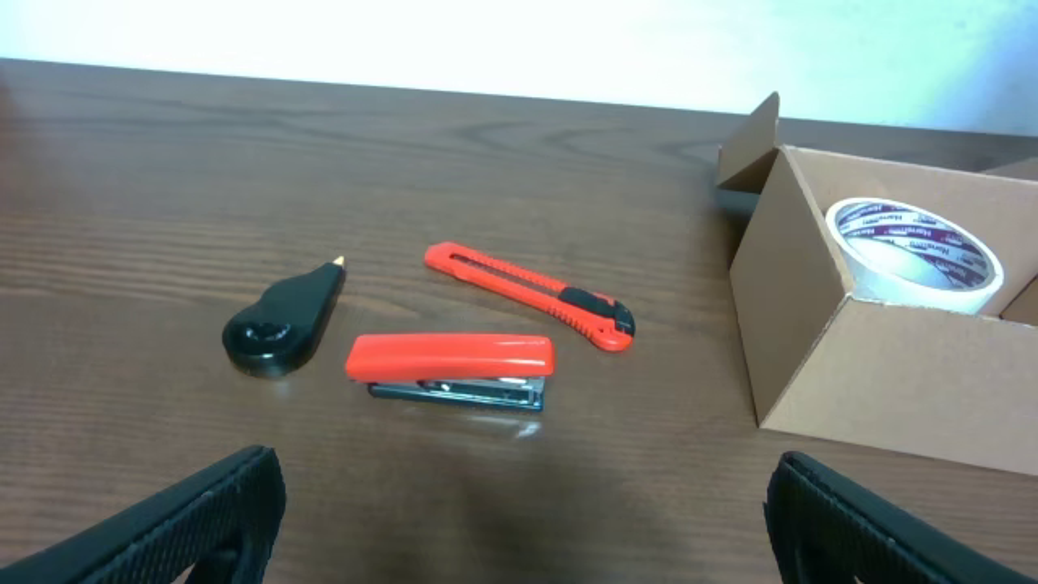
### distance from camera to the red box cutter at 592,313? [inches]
Maybe 12.6 inches.

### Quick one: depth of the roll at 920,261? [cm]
Approximately 28.6 centimetres.

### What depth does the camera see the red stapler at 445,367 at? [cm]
25.6 centimetres, roughly.

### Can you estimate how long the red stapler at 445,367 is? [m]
That's around 0.099 metres.

